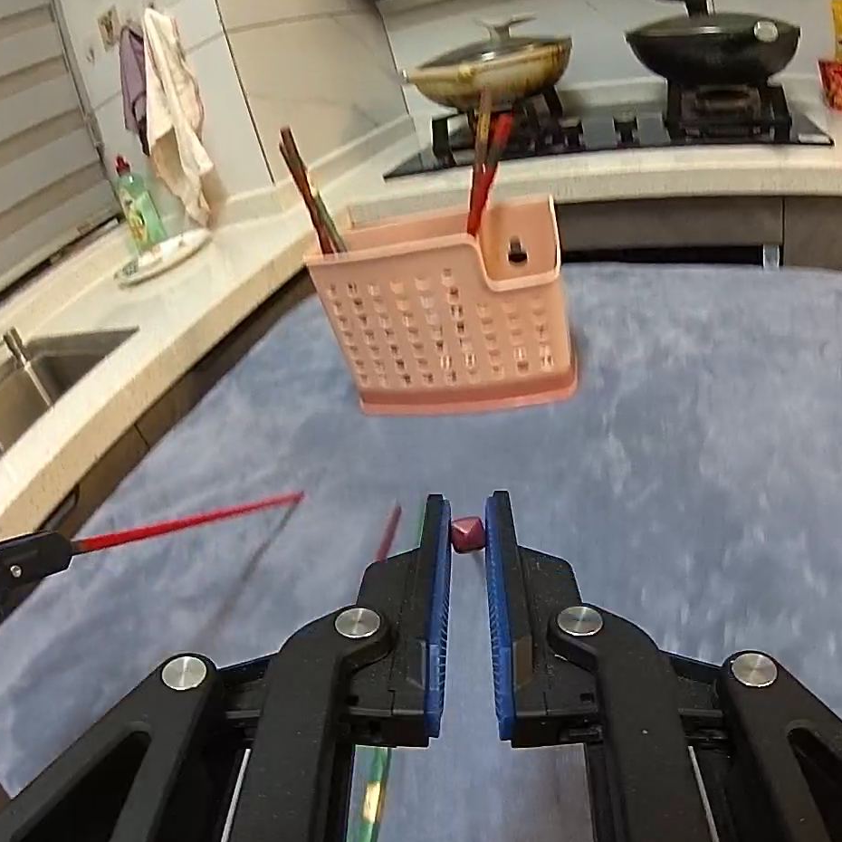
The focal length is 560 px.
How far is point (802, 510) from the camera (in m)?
0.295
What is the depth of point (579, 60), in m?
1.146
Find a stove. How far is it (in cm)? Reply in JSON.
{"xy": [736, 115], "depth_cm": 82.1}
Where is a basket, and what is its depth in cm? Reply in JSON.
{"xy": [444, 320], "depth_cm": 40.9}
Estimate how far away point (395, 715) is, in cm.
6.5
